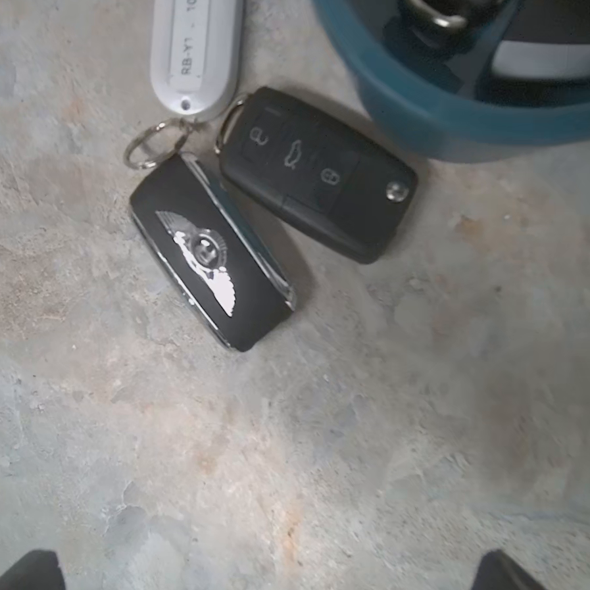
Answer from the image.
The white tag at column 191, row 12 lies at roughly 6.2 in from the camera.
The estimated depth of the black flip key at column 331, row 183 from the camera is 5.7 in.
The Euclidean distance from the white tag at column 191, row 12 to the black flip key at column 331, row 183 measures 3.1 in.
Measured end to end, the black flip key at column 331, row 183 is approximately 2.6 in.
